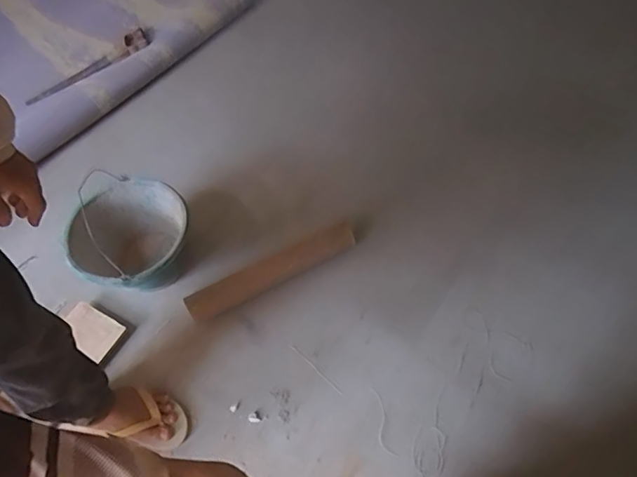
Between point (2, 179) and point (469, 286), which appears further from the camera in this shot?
point (469, 286)

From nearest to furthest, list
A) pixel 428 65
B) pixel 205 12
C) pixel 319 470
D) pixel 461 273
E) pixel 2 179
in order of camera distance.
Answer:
pixel 2 179, pixel 319 470, pixel 461 273, pixel 428 65, pixel 205 12

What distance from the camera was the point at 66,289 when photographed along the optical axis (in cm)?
109.8

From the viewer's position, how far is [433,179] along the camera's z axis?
1421mm

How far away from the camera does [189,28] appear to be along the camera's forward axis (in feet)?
5.040

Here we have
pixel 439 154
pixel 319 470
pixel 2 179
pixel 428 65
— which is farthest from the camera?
pixel 439 154

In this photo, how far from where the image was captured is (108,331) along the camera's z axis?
104.2 cm

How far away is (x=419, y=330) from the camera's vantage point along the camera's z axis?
1.018 metres

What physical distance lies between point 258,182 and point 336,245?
320 millimetres

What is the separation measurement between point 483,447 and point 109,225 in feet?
3.220

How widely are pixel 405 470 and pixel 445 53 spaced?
3.323 ft

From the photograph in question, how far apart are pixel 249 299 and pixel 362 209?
0.401m

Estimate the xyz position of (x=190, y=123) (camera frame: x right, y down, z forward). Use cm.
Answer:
(-39.2, -35.4, 141.7)

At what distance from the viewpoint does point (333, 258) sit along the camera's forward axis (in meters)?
1.100

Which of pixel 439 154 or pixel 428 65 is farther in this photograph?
pixel 439 154

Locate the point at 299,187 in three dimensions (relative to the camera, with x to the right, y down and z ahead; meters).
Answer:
(-0.054, -0.142, 1.290)

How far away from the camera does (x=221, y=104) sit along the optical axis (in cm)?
144.1

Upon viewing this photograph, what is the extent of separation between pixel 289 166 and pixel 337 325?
512 mm

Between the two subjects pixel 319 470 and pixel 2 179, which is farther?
pixel 319 470

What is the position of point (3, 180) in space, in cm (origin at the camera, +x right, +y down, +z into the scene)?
(-37.0, -6.8, 54.4)

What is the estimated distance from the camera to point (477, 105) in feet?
4.030

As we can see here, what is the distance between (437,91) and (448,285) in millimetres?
594

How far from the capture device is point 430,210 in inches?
52.78
